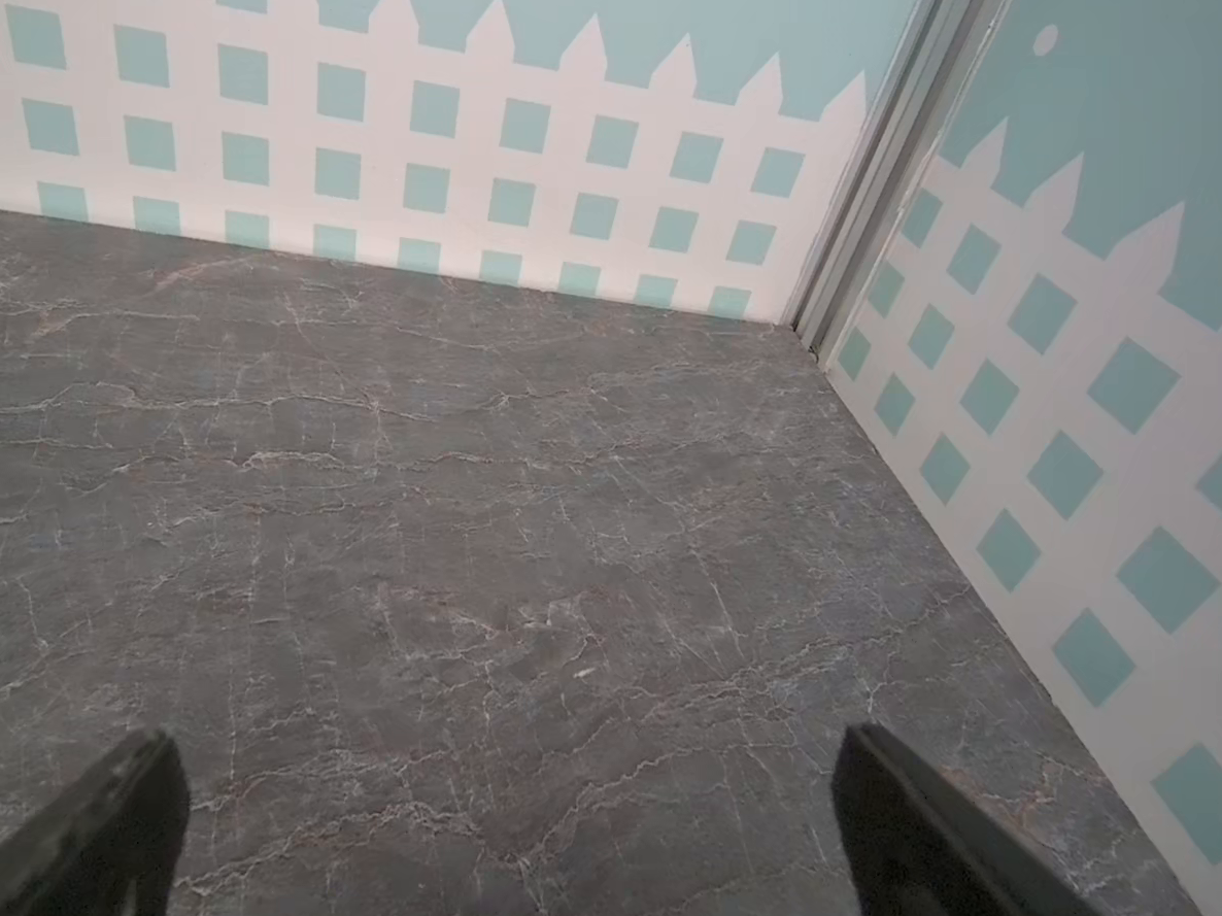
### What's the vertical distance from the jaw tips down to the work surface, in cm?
11.9 centimeters

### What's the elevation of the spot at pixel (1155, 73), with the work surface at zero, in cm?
19.5 centimeters

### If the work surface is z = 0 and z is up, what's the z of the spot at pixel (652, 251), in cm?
1.9 centimeters

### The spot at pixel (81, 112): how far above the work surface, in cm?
4.8 centimeters

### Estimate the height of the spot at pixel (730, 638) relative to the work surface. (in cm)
0.0 centimeters

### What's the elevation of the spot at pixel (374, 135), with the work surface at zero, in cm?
6.4 centimeters

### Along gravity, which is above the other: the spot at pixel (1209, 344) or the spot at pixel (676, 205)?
the spot at pixel (1209, 344)

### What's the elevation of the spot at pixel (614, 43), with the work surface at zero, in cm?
14.2 centimeters

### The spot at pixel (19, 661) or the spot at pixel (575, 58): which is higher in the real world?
the spot at pixel (575, 58)

